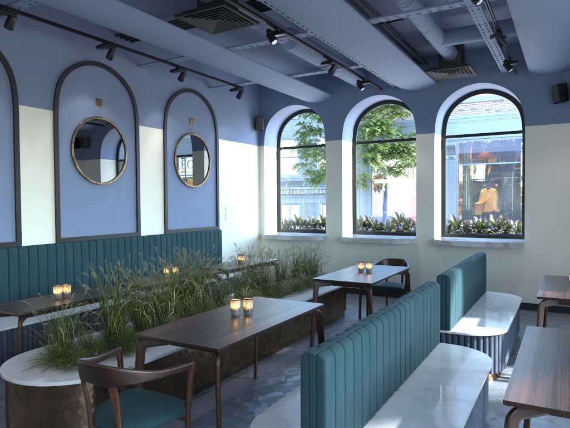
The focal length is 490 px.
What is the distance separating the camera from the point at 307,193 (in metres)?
9.55

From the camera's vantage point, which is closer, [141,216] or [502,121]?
[141,216]

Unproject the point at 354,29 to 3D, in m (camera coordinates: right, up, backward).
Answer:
(0.72, 1.92, -5.16)

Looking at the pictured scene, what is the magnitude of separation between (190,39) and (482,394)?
14.8 feet

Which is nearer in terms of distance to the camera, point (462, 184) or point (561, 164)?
point (561, 164)

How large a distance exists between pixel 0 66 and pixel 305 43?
3319 millimetres

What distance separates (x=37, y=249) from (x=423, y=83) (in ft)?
19.1

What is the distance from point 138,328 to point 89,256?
7.77ft

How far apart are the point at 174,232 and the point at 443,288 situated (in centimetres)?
433

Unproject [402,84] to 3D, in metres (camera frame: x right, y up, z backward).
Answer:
(1.80, 1.98, -7.55)

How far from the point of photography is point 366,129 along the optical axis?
892 cm

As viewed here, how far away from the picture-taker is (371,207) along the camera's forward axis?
8920mm

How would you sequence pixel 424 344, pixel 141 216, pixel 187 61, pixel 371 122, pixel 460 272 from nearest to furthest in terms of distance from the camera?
pixel 424 344, pixel 460 272, pixel 141 216, pixel 187 61, pixel 371 122

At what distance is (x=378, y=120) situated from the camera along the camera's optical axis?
8.81 meters

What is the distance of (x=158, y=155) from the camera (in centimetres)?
717

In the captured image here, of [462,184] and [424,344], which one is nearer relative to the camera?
[424,344]

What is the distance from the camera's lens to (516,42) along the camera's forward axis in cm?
719

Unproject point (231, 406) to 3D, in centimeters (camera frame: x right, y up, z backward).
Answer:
(-42, -152, -390)

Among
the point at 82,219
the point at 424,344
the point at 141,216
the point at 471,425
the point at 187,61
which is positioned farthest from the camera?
the point at 187,61

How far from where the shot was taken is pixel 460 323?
4667mm

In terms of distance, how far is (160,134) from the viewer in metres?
7.20

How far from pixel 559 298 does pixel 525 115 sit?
3.78 metres

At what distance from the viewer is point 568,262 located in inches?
274
